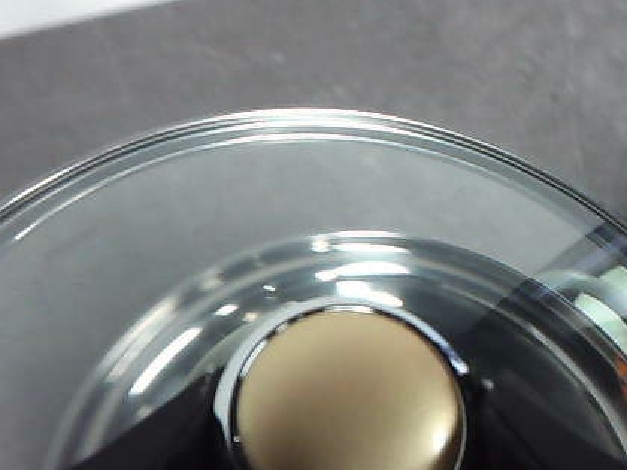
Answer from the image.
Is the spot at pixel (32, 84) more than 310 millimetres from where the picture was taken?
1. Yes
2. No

1.

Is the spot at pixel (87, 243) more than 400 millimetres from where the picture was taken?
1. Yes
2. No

2.

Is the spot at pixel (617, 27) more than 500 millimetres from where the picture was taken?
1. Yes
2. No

1.

